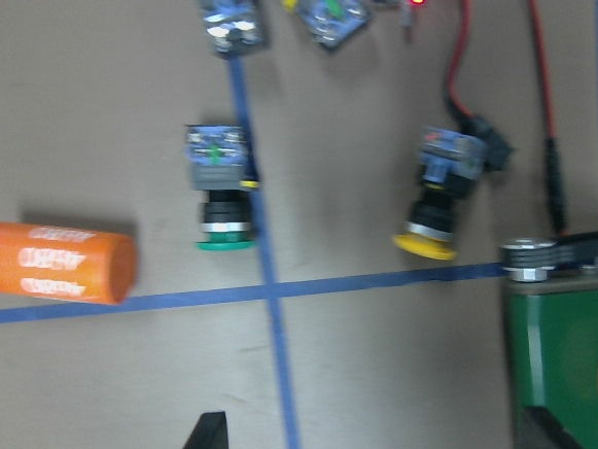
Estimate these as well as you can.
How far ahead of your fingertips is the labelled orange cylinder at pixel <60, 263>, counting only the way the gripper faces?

12.7 cm

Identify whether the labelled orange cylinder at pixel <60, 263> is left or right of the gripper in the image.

Left

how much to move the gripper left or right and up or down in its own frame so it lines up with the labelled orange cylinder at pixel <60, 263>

Left 17.5 cm; up 3.5 cm

